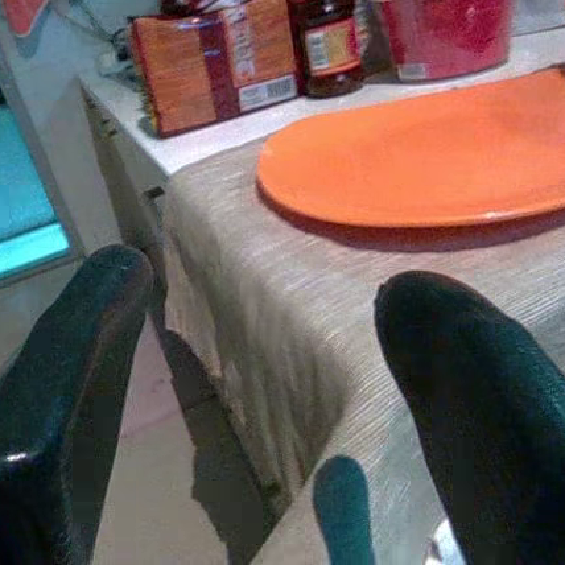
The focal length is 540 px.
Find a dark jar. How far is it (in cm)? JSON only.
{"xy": [321, 4], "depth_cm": 53.5}
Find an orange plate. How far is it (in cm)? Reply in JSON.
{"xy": [491, 161], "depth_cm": 30.8}
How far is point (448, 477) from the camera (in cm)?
7.9
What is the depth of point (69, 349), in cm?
6.9
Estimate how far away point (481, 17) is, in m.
0.478
